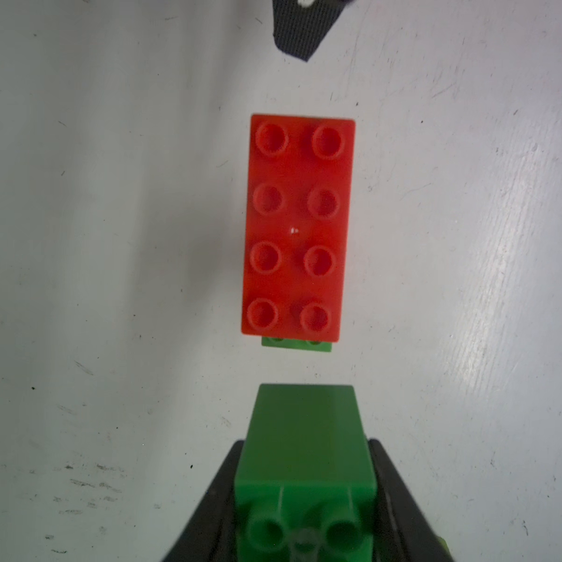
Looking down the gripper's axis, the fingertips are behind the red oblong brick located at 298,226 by 28 mm.
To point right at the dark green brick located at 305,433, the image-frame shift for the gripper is up.
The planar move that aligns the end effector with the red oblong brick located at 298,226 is 3 mm to the left and 58 mm up.
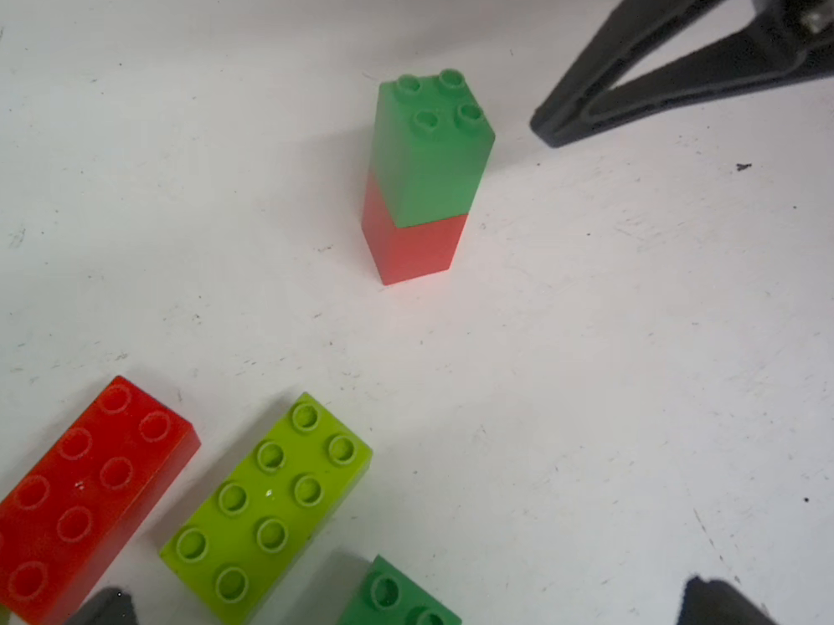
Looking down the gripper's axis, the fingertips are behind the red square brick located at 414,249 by 151 mm.
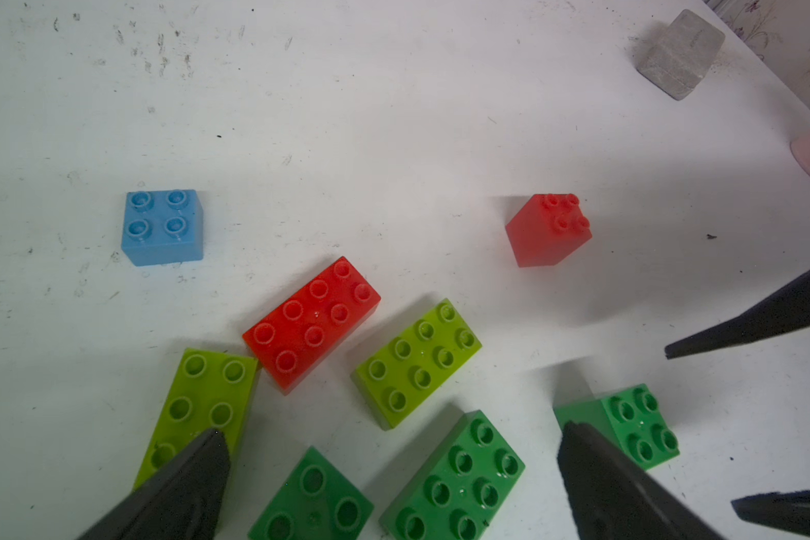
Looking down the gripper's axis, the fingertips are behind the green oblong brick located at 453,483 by 32 mm.
